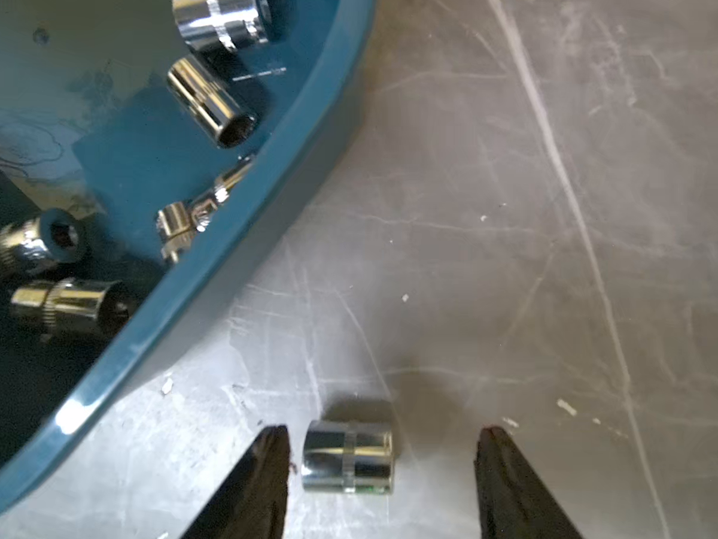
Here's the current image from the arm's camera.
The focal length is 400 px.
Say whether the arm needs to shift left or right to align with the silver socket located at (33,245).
Left
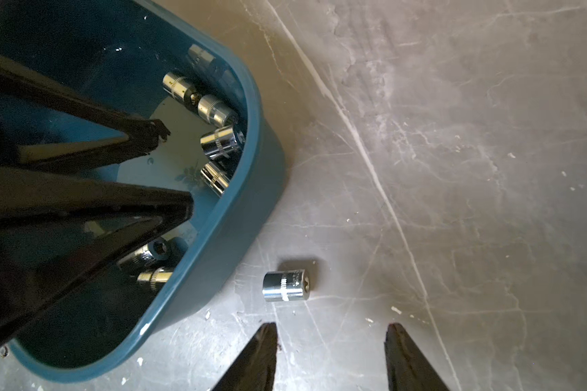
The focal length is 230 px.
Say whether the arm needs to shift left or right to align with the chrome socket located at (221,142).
Left
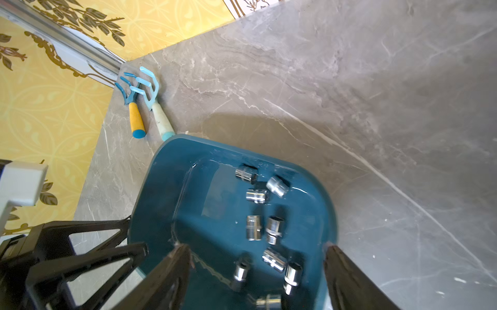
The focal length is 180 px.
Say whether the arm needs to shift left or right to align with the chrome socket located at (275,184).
Right
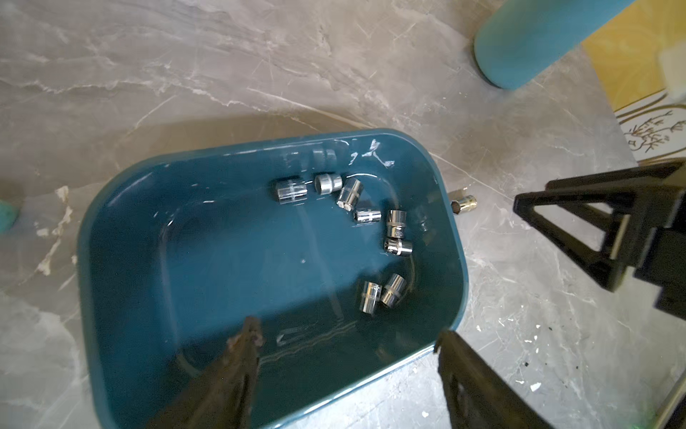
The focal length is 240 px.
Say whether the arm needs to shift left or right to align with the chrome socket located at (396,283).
Right
